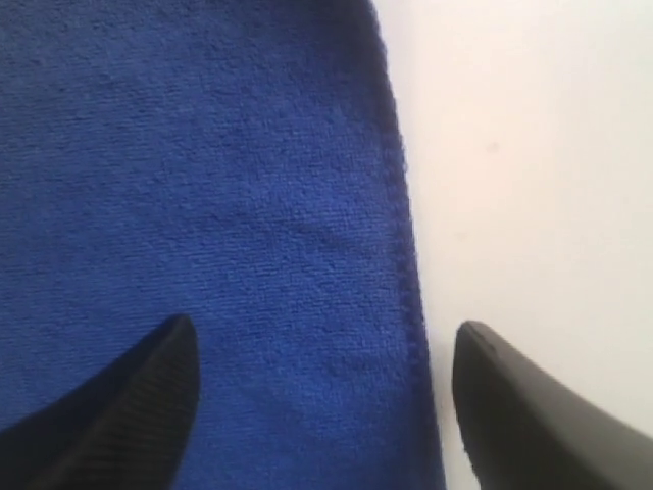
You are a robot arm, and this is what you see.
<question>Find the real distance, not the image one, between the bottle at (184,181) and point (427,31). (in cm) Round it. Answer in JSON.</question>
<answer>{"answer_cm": null}</answer>
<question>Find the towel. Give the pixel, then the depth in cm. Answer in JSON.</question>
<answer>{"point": [203, 153], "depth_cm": 13}</answer>
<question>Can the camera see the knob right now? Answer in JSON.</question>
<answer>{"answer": false}</answer>
